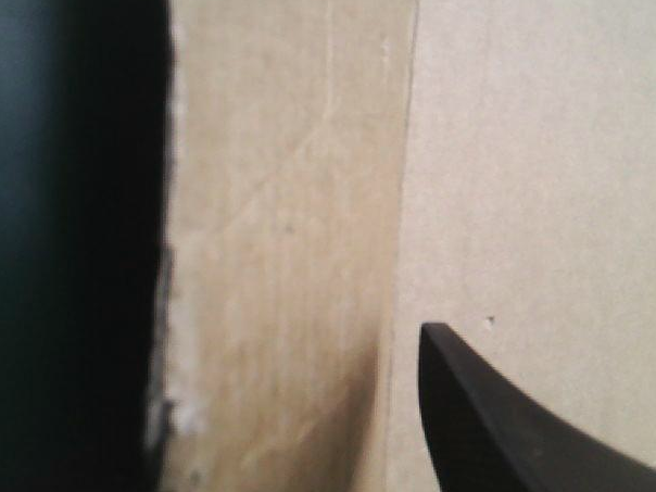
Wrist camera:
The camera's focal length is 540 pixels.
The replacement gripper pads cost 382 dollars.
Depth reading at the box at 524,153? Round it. 18 cm
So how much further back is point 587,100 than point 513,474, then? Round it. 13 cm
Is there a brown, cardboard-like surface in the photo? Yes, there is
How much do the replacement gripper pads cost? The replacement gripper pads cost 382 dollars.
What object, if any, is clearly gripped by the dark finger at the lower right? Nothing clearly gripped
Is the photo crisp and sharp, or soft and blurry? Soft and blurry
